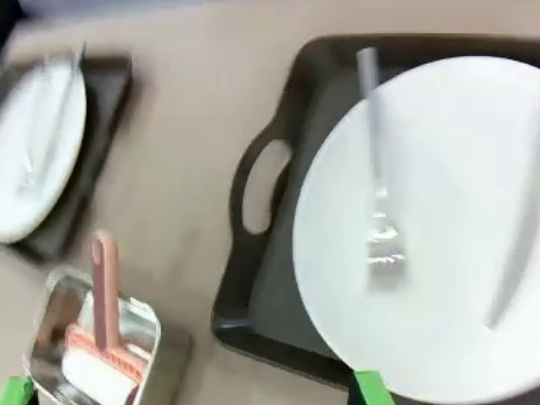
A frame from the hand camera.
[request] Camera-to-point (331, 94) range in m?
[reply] 0.500 m
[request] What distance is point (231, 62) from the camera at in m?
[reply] 0.587 m
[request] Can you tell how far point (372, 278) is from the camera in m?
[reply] 0.420 m
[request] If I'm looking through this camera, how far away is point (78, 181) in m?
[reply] 0.668 m
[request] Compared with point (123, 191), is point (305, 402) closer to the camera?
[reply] Yes
